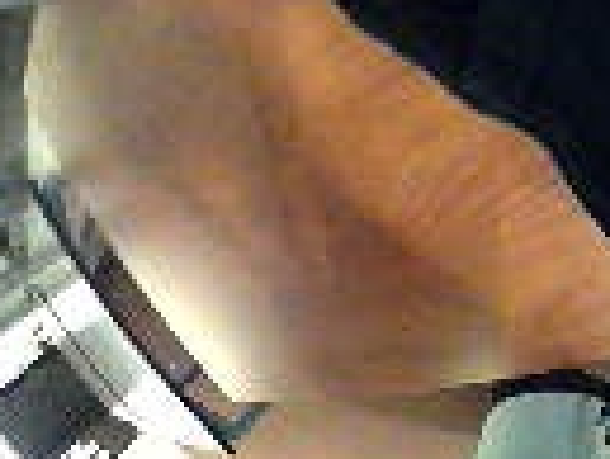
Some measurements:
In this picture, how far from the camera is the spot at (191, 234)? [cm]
About 35.5 cm
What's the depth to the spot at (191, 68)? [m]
About 0.257 m
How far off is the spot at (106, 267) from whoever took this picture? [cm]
About 244.6 cm
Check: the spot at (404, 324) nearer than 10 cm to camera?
Nope
